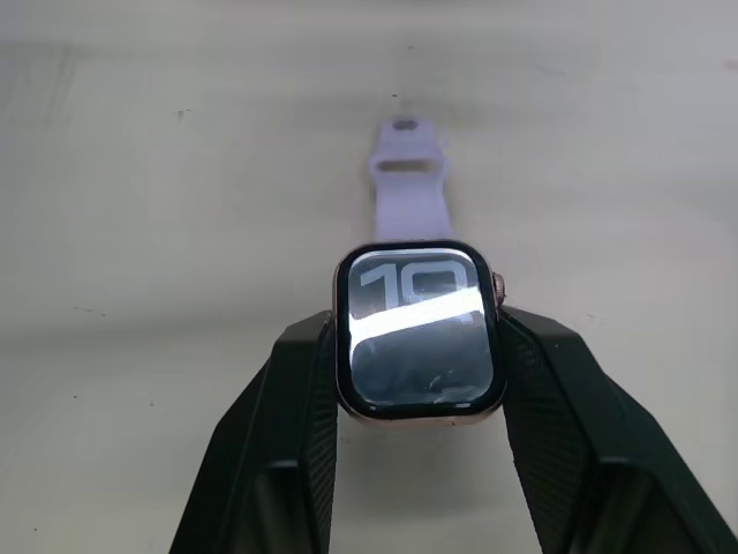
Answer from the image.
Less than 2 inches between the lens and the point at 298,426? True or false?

false

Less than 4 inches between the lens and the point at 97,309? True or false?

false

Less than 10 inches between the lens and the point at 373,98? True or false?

true

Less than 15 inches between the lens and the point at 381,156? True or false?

true

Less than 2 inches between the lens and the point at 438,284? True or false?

false

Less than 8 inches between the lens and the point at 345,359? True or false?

true

